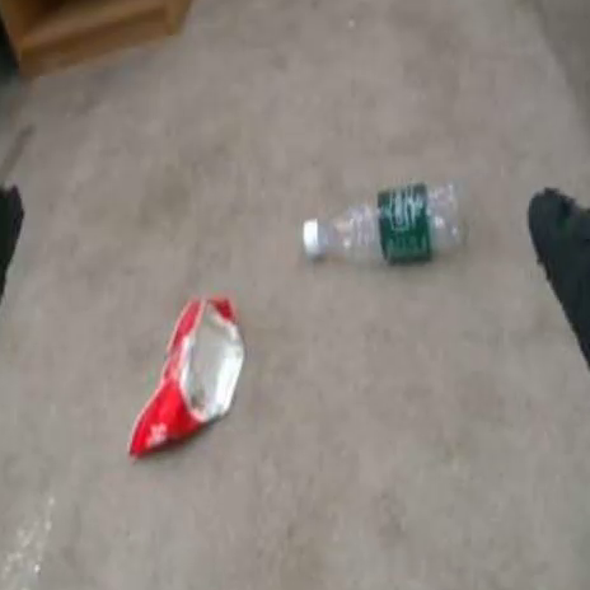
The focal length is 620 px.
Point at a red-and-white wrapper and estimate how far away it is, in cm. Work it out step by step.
Location: (205, 356)
Edge pixels: (163, 371), (232, 399)
Size in pixels = √((232 − 163)² + (399 − 371)²) = 74 px
True size ≈ 7.6 cm
Distance = focal length × true size ÷ size in pixels = 620 × 7.6 ÷ 74 = 63.7 cm
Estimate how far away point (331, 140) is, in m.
0.912
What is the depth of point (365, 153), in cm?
86.3
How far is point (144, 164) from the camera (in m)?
1.033
